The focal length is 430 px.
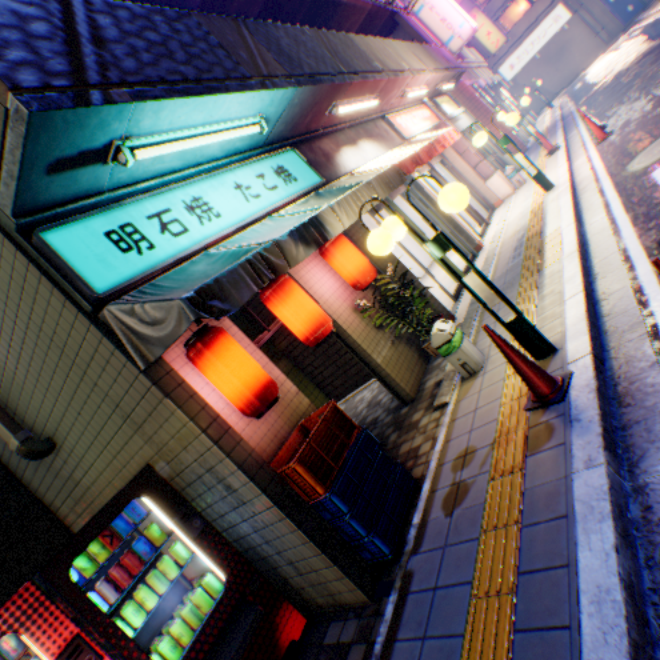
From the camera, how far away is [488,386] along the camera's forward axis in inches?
195

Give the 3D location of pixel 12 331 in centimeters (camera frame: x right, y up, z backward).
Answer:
(-308, -1, -393)

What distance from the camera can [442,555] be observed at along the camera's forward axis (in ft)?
11.0

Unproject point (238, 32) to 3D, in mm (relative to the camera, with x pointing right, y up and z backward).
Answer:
(-1170, 3733, -5209)

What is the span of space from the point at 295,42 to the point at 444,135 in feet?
16.1

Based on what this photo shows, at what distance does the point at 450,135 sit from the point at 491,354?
7.06m

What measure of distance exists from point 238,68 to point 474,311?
5154 millimetres

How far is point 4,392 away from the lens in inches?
186

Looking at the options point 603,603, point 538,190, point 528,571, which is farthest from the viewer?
point 538,190

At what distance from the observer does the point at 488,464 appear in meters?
3.81

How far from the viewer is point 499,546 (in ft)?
9.86

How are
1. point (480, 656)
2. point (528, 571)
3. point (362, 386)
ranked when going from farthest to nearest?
1. point (362, 386)
2. point (528, 571)
3. point (480, 656)

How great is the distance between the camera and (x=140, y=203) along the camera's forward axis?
4.09 metres

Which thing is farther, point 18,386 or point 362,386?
point 362,386

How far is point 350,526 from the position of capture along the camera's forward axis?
3754mm

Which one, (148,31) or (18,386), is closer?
(148,31)

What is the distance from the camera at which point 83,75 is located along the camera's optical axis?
9.92 ft

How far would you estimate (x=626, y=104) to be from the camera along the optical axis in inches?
493

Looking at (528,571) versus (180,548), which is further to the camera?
(180,548)

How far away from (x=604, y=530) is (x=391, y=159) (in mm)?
7086

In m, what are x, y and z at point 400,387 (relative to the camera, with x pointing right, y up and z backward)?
(1.02, -0.84, -6.42)

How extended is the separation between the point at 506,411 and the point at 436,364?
2.65m

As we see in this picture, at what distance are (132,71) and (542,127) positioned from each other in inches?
1030
